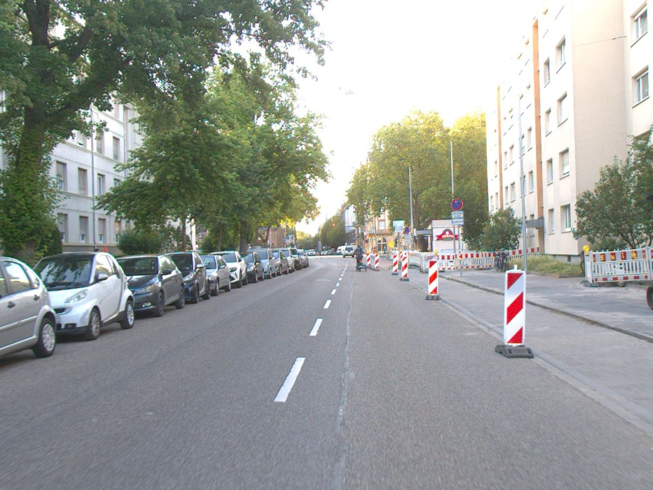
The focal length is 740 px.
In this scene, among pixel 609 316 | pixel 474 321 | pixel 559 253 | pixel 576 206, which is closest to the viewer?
pixel 609 316

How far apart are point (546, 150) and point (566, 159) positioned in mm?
4432

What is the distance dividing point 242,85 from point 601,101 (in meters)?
19.3

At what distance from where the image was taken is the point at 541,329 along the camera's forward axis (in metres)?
13.6

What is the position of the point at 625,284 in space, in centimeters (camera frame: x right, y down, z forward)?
(949, 120, 2303)

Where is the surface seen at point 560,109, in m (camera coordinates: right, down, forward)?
(12.82, -7.08, 39.93)

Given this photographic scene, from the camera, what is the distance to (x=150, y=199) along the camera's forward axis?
40.7 m

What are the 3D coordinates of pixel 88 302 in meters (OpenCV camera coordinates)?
(-4.25, 0.99, 13.54)

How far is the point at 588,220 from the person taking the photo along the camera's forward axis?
1279 inches

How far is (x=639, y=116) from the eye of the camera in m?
33.8

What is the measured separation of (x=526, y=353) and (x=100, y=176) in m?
47.2

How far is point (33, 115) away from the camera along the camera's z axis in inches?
897

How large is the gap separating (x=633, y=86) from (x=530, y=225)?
39.1 feet

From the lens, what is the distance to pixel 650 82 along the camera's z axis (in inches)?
1263

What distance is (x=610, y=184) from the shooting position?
30.1 m

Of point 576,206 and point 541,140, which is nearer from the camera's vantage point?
point 576,206

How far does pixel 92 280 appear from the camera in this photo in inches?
548

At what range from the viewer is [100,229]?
5325 centimetres

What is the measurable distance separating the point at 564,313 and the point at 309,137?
50.7 m

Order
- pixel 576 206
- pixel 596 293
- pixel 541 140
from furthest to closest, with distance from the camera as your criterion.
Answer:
pixel 541 140 → pixel 576 206 → pixel 596 293

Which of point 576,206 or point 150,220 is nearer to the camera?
point 576,206

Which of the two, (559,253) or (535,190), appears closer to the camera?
(559,253)

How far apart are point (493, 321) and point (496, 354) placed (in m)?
4.82
